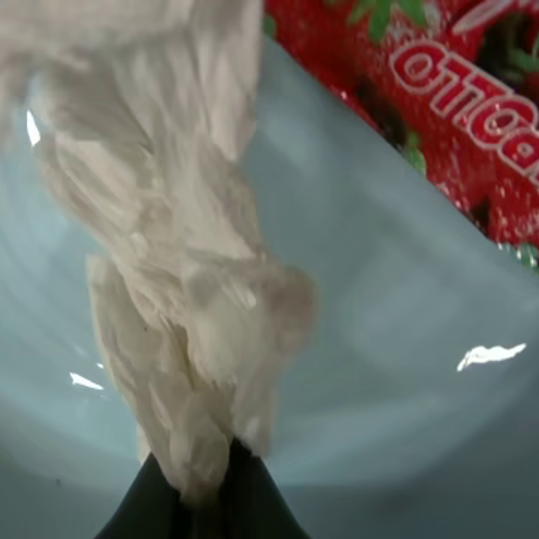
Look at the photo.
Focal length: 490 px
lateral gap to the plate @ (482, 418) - right: 5.4 cm
